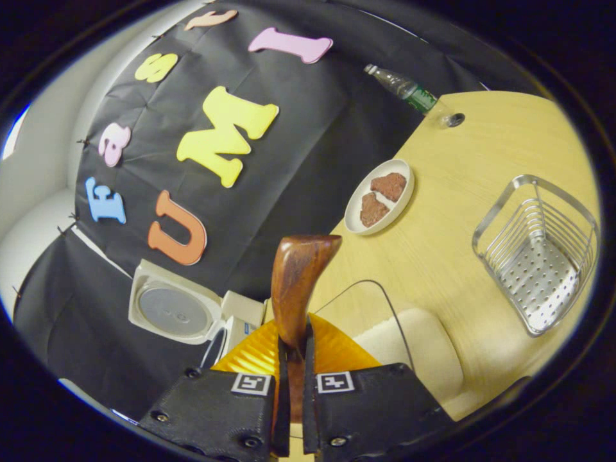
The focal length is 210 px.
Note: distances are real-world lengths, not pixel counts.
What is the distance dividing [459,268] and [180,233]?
0.898m

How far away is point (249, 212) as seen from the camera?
0.714 m

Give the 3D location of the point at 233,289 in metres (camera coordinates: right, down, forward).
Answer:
(-0.327, 0.295, 0.833)

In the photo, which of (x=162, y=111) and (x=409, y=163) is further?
(x=162, y=111)

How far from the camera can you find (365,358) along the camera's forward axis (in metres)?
0.082

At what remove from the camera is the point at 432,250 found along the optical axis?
0.258 m

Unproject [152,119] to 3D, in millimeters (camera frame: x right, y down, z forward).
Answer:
(-629, -539, 536)

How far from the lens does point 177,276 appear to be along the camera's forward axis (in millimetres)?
356

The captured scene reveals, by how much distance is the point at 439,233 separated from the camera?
10.26 inches

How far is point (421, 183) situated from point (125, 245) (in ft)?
4.033

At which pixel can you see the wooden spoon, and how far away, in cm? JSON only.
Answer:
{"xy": [296, 282], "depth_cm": 9.4}

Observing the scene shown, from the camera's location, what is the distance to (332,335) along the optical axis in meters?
0.109

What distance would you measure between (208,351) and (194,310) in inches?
5.36

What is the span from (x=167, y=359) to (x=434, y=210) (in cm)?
118.2

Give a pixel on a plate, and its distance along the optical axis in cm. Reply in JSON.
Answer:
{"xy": [380, 196], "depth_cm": 45.8}

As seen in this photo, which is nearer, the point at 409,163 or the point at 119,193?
the point at 409,163

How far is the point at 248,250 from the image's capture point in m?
0.769

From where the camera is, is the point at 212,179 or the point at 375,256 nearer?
the point at 375,256

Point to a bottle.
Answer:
(406, 90)

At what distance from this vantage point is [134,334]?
593 mm

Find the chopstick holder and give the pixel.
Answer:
(538, 256)
